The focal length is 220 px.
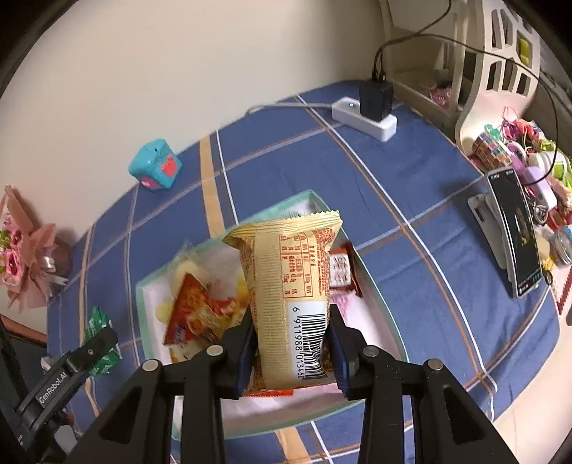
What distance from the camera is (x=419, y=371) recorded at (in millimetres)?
65

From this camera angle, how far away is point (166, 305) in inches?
9.29

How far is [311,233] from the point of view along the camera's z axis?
3.75 inches

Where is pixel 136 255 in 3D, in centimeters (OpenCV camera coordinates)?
(-28.2, 0.7, 33.3)

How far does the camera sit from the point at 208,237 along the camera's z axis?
0.303 meters

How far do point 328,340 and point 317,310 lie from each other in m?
0.016

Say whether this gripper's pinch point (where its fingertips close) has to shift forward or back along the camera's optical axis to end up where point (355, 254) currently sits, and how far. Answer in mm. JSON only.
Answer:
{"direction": "forward", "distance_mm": 85}

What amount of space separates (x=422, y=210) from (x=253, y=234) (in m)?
0.242

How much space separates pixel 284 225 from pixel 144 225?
38.3 cm

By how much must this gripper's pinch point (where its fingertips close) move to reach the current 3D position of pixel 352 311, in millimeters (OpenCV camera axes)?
(65, 27, 90)

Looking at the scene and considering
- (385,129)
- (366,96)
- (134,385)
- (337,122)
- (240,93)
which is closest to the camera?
(134,385)

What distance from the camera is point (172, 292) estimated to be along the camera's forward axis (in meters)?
0.231

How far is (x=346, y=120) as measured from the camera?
32.7cm

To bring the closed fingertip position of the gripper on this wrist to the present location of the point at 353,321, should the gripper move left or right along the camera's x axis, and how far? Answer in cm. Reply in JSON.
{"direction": "right", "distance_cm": 6.5}

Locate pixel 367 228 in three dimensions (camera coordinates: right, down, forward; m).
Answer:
(0.093, -0.027, 0.253)

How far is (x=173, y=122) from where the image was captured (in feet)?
1.196

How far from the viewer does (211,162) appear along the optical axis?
37.2 centimetres

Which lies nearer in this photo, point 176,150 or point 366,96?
point 366,96

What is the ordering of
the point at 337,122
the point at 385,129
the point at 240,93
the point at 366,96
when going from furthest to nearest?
the point at 240,93
the point at 337,122
the point at 385,129
the point at 366,96

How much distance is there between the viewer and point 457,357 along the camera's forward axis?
6.58 inches

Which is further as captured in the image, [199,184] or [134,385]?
[199,184]

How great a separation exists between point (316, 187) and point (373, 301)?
0.558 ft

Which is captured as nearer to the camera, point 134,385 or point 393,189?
point 134,385

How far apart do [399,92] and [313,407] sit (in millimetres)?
593

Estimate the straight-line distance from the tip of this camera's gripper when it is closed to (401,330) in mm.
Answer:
143

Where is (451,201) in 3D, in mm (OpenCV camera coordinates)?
(222, -69, 237)

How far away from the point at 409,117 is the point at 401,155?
12.3 centimetres
